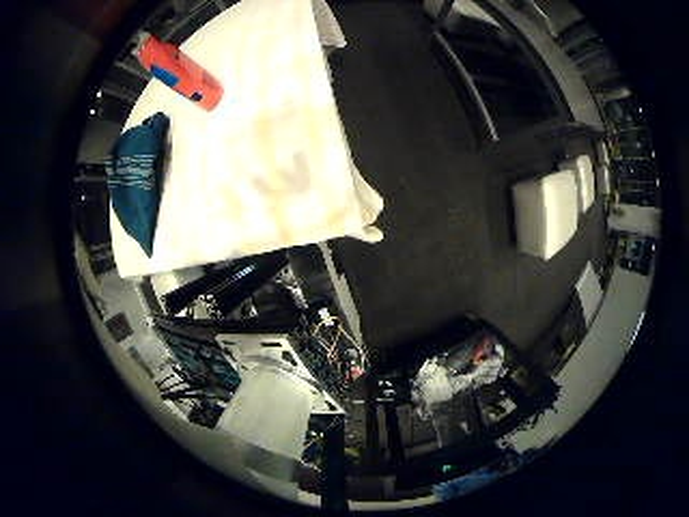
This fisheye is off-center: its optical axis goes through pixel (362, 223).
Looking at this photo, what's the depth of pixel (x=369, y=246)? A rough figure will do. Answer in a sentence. The depth is 82 centimeters.
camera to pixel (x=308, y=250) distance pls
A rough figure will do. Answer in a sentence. Its depth is about 49 centimeters.
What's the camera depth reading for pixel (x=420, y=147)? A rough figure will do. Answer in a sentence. That's 81 centimeters.
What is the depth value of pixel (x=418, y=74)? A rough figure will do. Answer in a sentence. It's about 79 centimeters away.
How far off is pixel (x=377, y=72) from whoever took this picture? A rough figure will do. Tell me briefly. Somewhere near 78 centimeters.
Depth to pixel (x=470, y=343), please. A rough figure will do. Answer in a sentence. I'd estimate 63 centimeters.
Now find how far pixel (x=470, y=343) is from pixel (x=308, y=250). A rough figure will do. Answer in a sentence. That's roughly 96 centimeters.
